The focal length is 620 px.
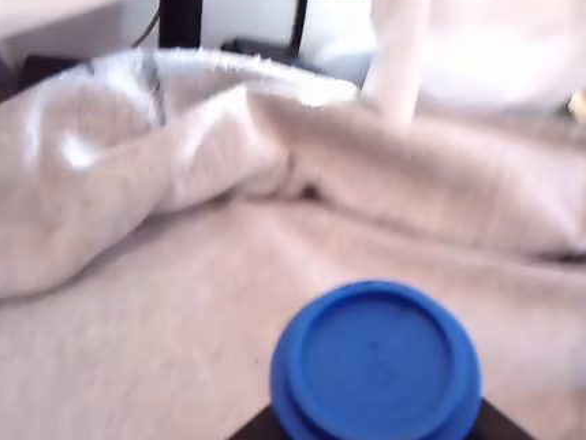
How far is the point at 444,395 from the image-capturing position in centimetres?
8.9

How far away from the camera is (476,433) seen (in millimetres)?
98

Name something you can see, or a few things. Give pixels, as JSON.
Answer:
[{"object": "blue coffee capsule", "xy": [376, 383]}]

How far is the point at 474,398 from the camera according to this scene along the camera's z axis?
91 millimetres

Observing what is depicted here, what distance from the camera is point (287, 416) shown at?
9.2 centimetres
